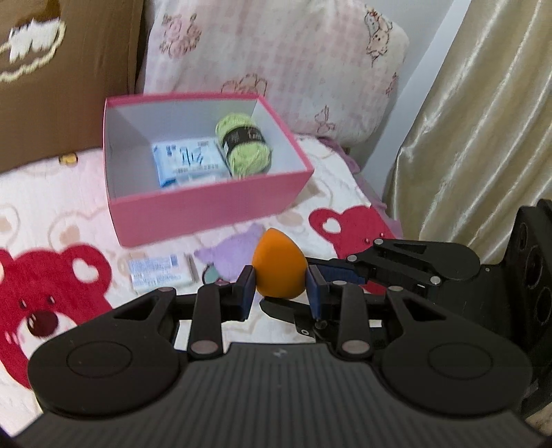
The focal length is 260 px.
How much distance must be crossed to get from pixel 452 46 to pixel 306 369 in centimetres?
86.3

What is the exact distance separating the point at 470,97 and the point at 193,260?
0.81 m

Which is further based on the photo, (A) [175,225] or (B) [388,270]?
(A) [175,225]

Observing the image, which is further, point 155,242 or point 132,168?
point 132,168

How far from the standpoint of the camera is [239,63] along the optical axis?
0.41m

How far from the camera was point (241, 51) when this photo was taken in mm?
389

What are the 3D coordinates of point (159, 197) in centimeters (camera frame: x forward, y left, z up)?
(25.8, 12.9, 1.9)

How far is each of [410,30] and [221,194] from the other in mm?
856

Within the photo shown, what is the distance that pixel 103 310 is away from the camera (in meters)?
0.25

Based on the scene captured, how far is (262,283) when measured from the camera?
0.525ft

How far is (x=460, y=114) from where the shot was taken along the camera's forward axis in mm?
580

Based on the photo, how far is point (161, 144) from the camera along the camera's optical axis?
0.43 metres

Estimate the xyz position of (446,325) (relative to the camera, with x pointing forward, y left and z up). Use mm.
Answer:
(60, -50, -33)

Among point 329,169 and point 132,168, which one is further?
point 329,169

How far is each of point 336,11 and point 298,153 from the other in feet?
1.04

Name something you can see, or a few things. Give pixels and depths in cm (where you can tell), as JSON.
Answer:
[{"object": "bear-print blanket", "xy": [52, 214]}, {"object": "orange egg-shaped sponge", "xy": [279, 267], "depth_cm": 16.1}, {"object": "pink box", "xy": [207, 207], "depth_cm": 32.2}, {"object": "blue-white packet", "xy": [188, 160], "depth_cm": 41.3}, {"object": "green yarn ball", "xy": [245, 145], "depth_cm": 42.1}]

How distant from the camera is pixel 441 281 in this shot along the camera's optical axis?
0.14m

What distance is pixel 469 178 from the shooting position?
63.8 cm
